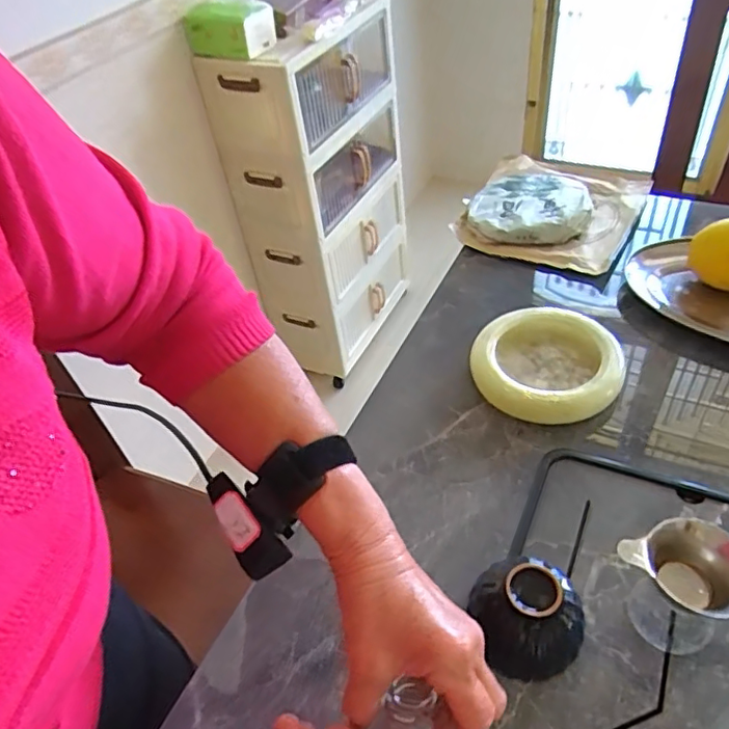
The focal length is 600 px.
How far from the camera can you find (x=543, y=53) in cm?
231.1

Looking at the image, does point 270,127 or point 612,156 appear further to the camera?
point 612,156

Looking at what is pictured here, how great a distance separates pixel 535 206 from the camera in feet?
2.731

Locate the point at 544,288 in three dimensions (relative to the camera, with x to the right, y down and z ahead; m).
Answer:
(0.234, -0.099, 0.779)

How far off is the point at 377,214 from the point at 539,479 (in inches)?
46.78

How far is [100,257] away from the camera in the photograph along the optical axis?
294 mm

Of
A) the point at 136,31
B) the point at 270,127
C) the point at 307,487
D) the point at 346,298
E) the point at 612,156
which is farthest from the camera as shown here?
the point at 612,156

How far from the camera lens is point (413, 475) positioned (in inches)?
22.54

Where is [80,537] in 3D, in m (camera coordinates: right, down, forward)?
(-0.112, 0.068, 0.241)

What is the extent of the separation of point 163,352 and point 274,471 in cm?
10.1

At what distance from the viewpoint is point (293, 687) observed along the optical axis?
17.47 inches

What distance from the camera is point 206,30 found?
118.7 centimetres

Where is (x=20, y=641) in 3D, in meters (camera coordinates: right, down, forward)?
(-0.116, 0.093, 0.205)

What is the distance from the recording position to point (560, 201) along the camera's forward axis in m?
0.824

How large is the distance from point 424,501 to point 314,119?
107.3cm

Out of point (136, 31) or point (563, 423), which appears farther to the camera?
point (136, 31)

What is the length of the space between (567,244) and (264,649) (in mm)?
610

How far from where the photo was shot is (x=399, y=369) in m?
0.667

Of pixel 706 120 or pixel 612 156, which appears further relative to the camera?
pixel 612 156

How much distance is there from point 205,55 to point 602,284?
910 mm

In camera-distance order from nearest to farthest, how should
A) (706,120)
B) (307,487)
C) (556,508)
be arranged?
(307,487) → (556,508) → (706,120)

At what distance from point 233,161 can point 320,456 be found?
3.667 feet

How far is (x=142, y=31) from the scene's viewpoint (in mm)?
1087
